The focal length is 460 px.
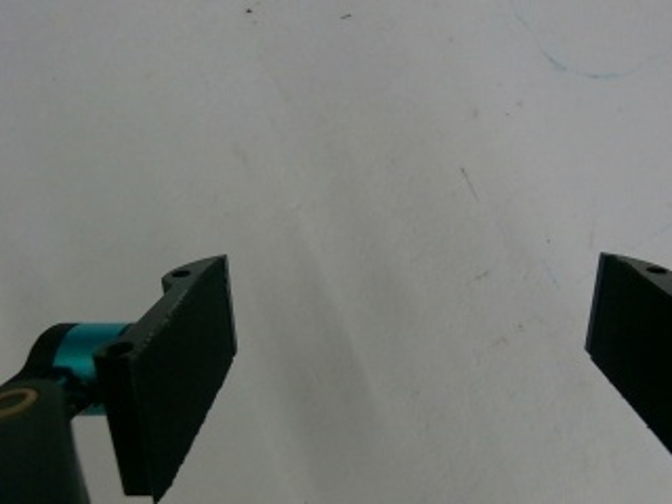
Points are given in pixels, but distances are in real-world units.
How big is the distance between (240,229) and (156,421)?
12.1 cm

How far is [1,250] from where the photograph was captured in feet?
0.58

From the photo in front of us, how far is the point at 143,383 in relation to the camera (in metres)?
0.07

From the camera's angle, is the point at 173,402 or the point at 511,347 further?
the point at 511,347

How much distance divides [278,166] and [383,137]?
4.6 centimetres

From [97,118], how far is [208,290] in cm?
13.2

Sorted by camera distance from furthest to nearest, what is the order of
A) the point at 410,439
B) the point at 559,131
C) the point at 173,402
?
the point at 559,131 > the point at 410,439 > the point at 173,402

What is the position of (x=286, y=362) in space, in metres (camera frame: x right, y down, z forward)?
(-0.019, 0.043, 0.179)

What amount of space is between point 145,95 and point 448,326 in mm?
155

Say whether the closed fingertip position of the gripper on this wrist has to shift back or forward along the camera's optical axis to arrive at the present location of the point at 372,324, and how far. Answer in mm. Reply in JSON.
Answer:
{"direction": "forward", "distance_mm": 71}

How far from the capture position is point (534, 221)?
0.19 meters

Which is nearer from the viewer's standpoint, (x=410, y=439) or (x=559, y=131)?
(x=410, y=439)

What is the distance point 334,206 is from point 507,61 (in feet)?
0.35

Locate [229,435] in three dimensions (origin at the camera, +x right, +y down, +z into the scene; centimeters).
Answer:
(-4.0, 6.9, 17.3)

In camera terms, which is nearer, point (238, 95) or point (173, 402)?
point (173, 402)

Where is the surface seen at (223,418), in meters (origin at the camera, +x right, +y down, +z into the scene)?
(-0.042, 0.063, 0.174)

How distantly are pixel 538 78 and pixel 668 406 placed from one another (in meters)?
0.17

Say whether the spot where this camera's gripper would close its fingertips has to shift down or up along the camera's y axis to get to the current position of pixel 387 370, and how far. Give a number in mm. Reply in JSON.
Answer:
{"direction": "down", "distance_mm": 41}

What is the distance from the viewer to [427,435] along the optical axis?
0.18 meters

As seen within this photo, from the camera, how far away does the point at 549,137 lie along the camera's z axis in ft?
0.66

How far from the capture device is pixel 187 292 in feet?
0.27

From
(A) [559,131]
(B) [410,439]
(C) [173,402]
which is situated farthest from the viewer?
(A) [559,131]

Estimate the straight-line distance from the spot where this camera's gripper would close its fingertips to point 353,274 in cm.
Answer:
7.4

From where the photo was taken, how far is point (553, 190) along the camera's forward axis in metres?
0.20

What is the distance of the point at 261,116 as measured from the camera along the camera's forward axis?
19.2 centimetres

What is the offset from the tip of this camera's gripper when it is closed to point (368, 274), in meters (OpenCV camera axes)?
(-0.002, 0.003, 0.074)

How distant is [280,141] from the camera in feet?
0.63
